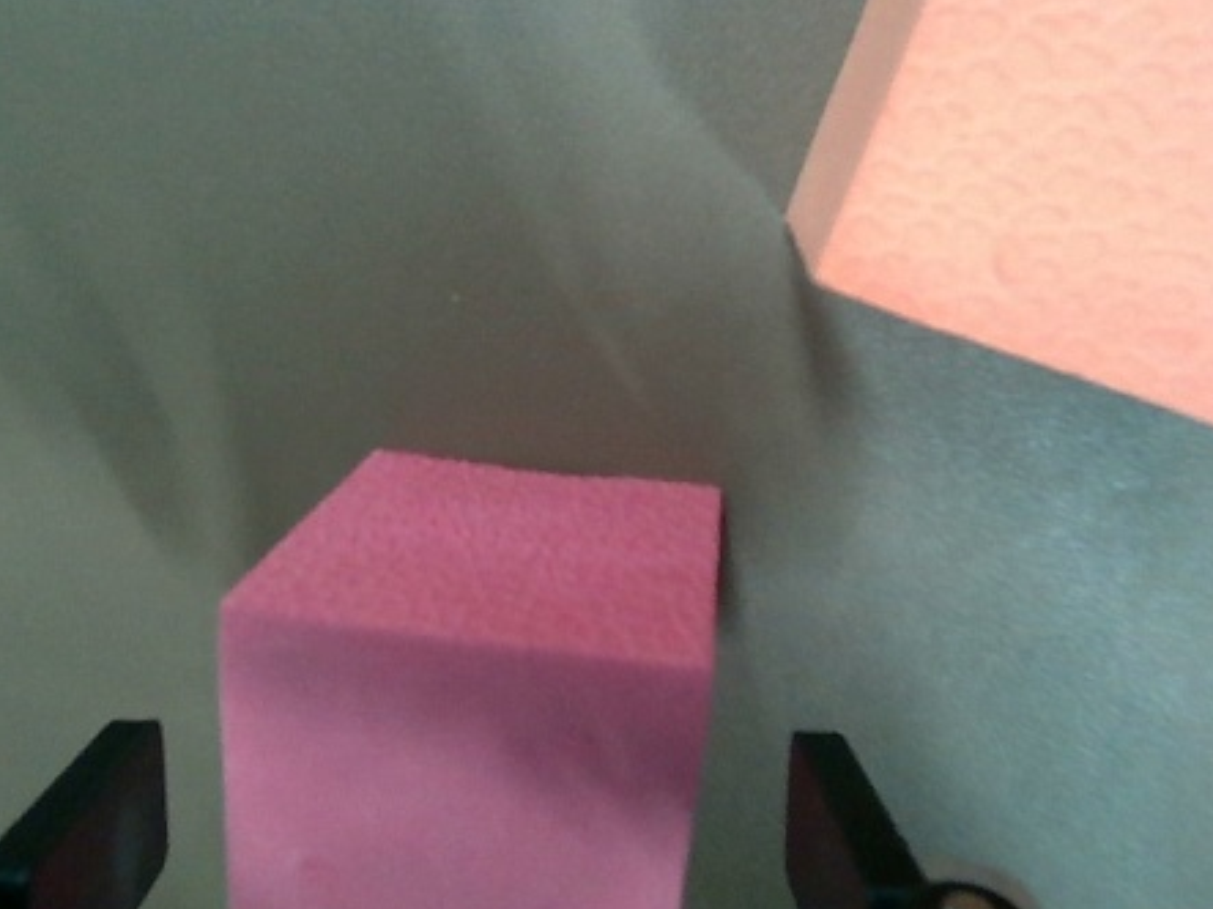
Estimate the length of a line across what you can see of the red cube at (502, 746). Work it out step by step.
True size ≈ 5.9 cm
Edge pixels: (223, 716), (699, 768)
Apparent size = √((699 - 223)² + (768 - 716)²) = 479 px
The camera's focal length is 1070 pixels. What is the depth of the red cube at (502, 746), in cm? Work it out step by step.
Distance = focal length × true size / apparent size = 1070 × 5.9 / 479 = 13.2 cm
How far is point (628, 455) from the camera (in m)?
0.177
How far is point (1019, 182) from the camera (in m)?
0.099
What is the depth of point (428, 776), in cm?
13.0
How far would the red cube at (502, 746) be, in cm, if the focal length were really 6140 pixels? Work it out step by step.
Distance = focal length × true size / apparent size = 6140 × 5.9 / 479 = 75.6 cm
